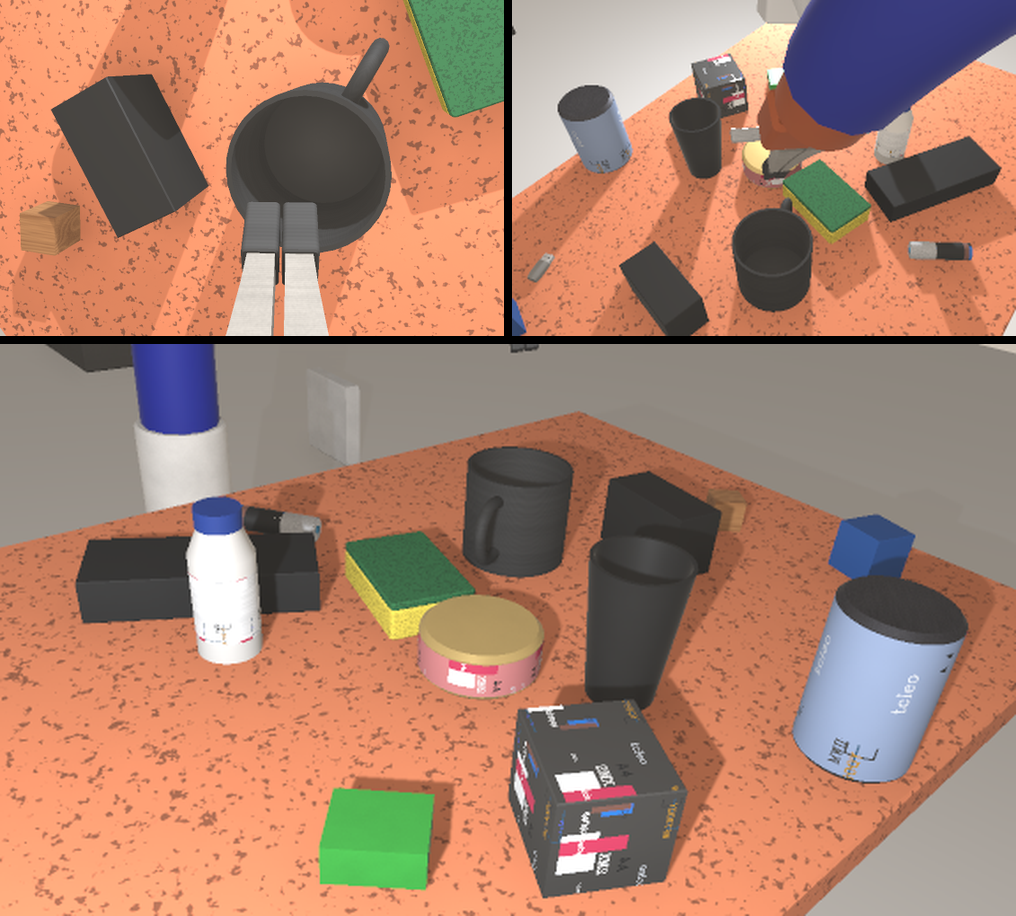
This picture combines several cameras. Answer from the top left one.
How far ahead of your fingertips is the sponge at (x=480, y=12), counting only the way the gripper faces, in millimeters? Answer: 148 millimeters
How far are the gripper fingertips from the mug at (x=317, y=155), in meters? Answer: 0.174 meters
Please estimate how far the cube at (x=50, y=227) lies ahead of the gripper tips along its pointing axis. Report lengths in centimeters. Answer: 13.0 centimeters
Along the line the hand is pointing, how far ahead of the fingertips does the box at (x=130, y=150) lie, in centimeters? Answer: 12.1 centimeters
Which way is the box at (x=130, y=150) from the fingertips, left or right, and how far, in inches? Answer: 3.8 inches to the left
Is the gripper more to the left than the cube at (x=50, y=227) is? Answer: no
